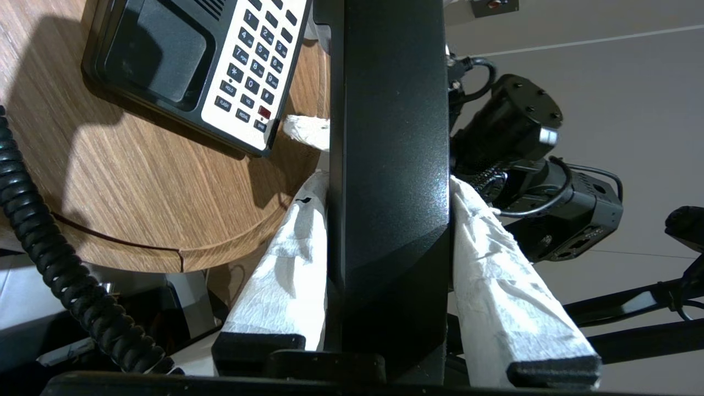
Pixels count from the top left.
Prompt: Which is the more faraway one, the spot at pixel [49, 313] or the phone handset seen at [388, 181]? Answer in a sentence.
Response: My answer is the spot at pixel [49, 313].

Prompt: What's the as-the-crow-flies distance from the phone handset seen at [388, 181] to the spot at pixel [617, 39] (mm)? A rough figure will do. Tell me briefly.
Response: About 1056 millimetres.

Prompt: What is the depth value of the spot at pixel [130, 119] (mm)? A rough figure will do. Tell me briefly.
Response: Depth: 249 millimetres.

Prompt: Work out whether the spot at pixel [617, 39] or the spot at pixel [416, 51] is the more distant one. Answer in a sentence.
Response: The spot at pixel [617, 39] lies farther out.

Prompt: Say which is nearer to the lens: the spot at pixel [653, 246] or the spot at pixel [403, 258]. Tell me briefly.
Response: The spot at pixel [403, 258], I think.

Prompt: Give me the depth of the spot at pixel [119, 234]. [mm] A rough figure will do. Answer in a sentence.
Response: It's 245 millimetres away.

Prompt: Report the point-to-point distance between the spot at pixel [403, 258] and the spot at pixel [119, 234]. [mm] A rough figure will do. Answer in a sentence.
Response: My estimate is 233 millimetres.

